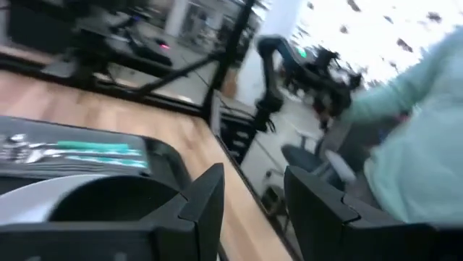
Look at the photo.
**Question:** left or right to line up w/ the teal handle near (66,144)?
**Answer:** For alignment with the teal handle near (66,144), the direction of travel is left.

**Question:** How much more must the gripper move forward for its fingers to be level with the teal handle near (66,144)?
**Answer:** Along the gripper's pointing direction, the teal handle near (66,144) lies ahead of the fingertips by 234 mm.

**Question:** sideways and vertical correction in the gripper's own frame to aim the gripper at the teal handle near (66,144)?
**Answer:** Aligning the claw with the teal handle near (66,144) in the end effector's frame takes 269 mm to the left and 85 mm down.

